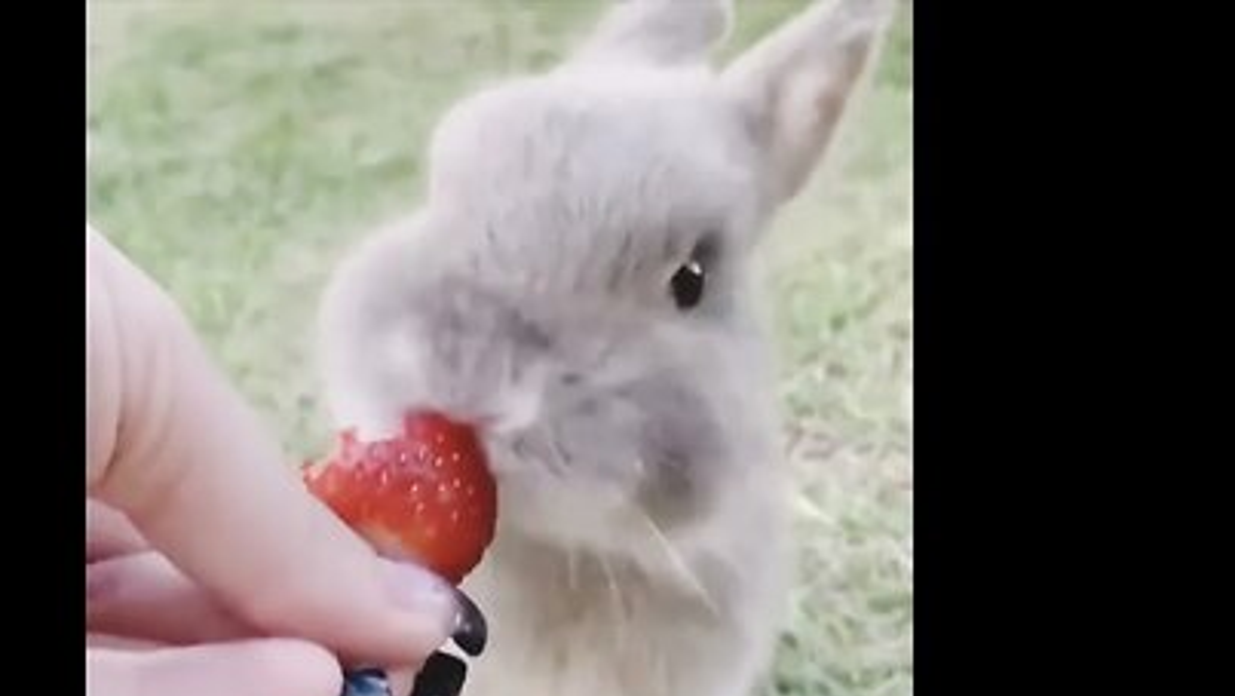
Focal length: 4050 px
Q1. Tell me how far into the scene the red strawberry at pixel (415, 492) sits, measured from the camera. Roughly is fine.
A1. 565 millimetres

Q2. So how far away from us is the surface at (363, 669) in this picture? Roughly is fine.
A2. 565 millimetres

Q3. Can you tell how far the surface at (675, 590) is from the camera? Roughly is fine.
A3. 579 millimetres

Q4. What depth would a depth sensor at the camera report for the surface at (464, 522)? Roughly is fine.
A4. 567 millimetres

